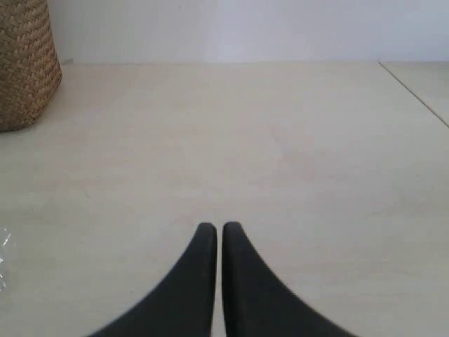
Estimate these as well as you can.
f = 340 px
does the gripper need to shift right to line up with the wicker basket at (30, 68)
[A] Yes [B] No
Answer: B
In the tool frame, what's the up-or-down component of the offset to the wicker basket from the tool axis?
Answer: Up: 19 mm.
what's the forward distance to the wicker basket from the fingertips along the gripper's pointing direction
[A] 356 mm [B] 721 mm [C] 1459 mm [D] 2953 mm
Answer: A
